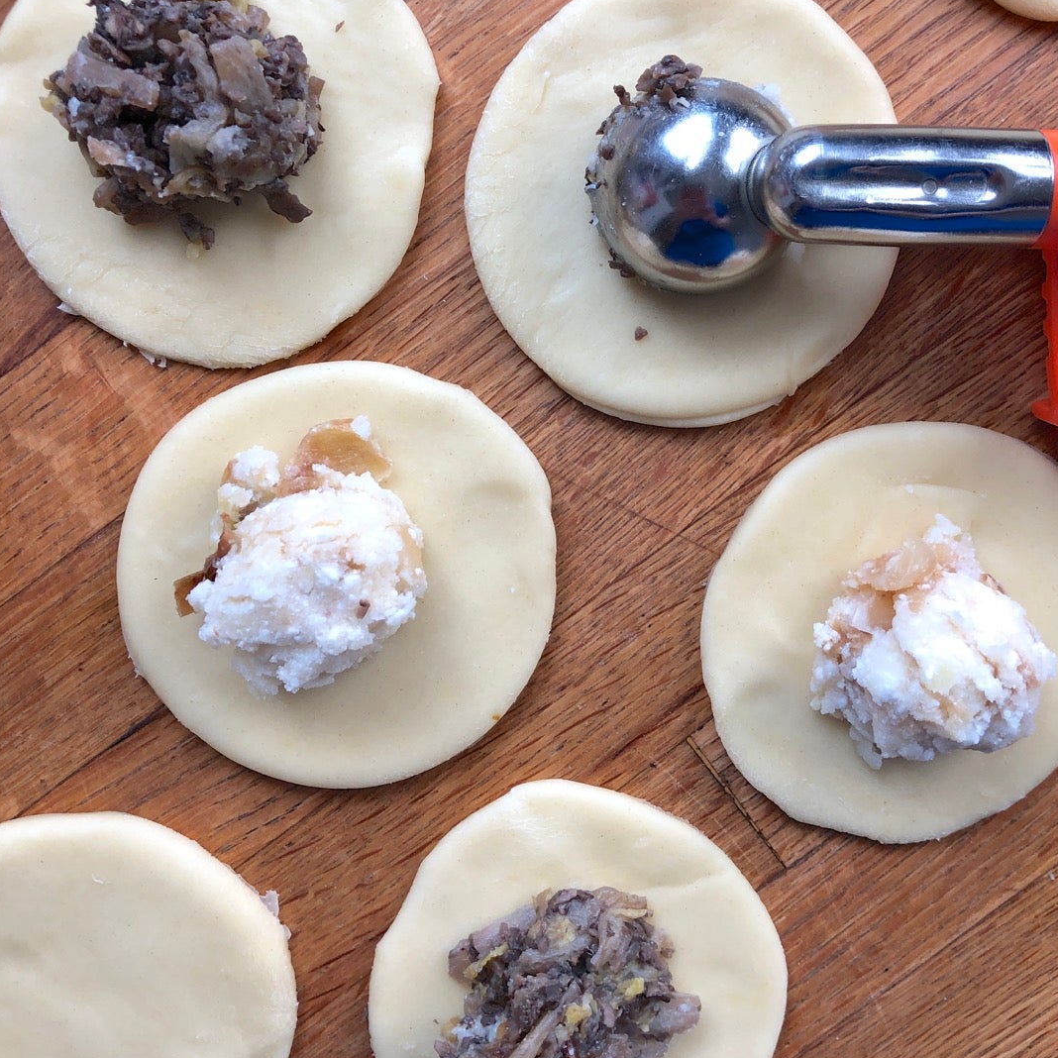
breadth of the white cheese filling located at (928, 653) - 1.5 in
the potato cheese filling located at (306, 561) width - 1.3 in
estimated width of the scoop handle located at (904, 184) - 0.6 in
